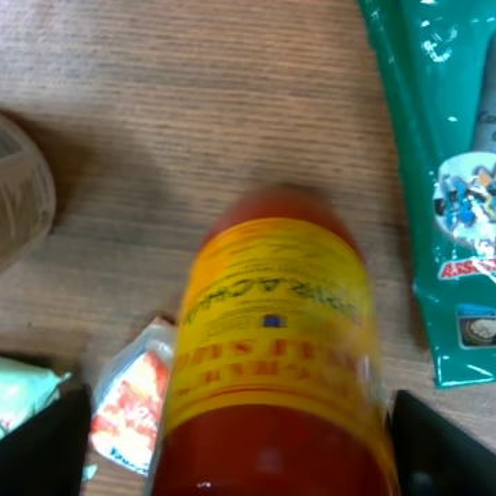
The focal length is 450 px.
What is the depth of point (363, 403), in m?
0.088
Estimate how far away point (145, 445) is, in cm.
20.7
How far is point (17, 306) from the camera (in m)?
0.219
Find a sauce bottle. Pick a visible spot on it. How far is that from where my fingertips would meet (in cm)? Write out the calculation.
Where the fingertips would meet: pixel (238, 411), depth ≈ 9.5 cm
Sauce bottle: pixel (273, 431), depth ≈ 7.6 cm
Forward = object depth - fingertip depth = 7.6 - 9.5 = -1.9 cm
Right of the fingertips ≈ 0.6 cm
Down from the fingertips ≈ -0.3 cm
Total distance = √(forward² + right² + down²) = √((-1.9)² + 0.6² + (-0.3)²) = 2.0 cm
